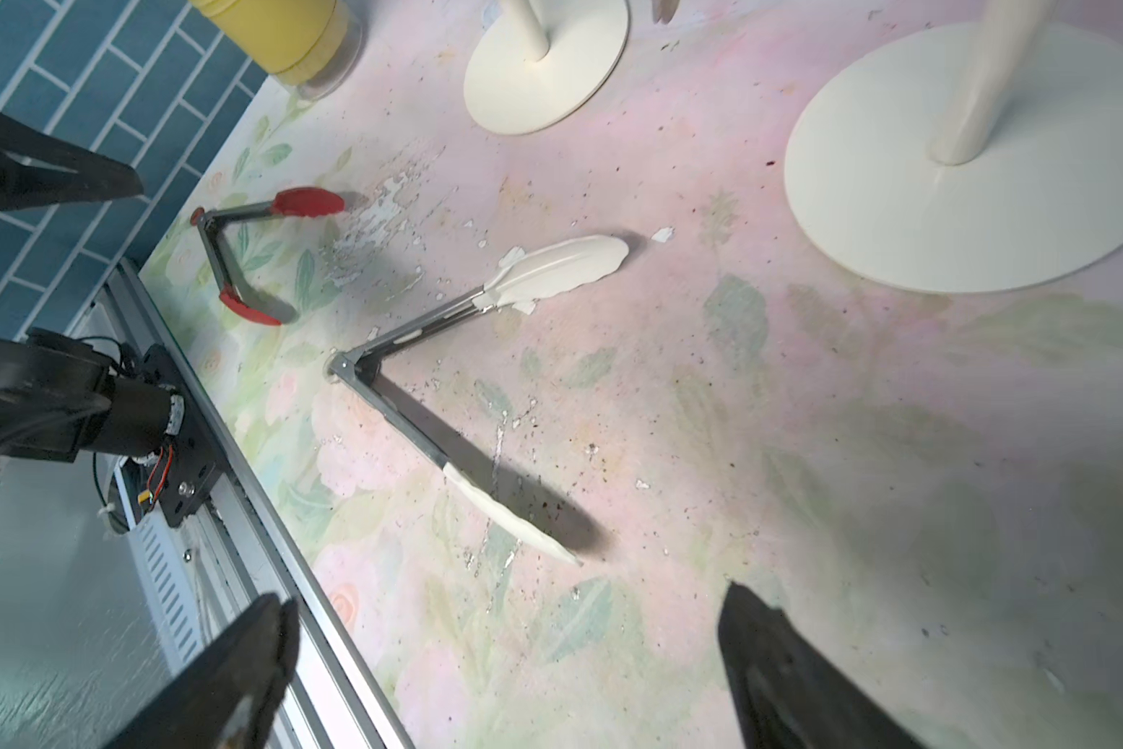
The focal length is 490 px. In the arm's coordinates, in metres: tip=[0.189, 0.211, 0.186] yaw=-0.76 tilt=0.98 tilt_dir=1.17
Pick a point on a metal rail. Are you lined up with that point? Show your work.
Metal rail: pixel (261, 520)
Going straight down, the gripper lands at: (661, 588)
Offset right in the image: about -0.298 m
Offset up in the image: about 0.037 m
Image right, in the arm's axes = (cos(yaw), sin(yaw)) = (cos(-0.76), sin(-0.76)) = (0.725, -0.689)
Image up, in the arm's axes = (-sin(yaw), cos(yaw)) = (0.689, 0.725)
Move = offset right * image right + offset up * image up = -0.298 * (0.725, -0.689) + 0.037 * (0.689, 0.725) = (-0.191, 0.232) m
Target = tip + move = (0.189, 0.211) + (-0.191, 0.232) = (-0.002, 0.443) m
Distance to move = sqrt((-0.191)^2 + 0.232^2) = 0.301 m
Lined up (within 0.02 m)? 0.301 >= 0.02, so no
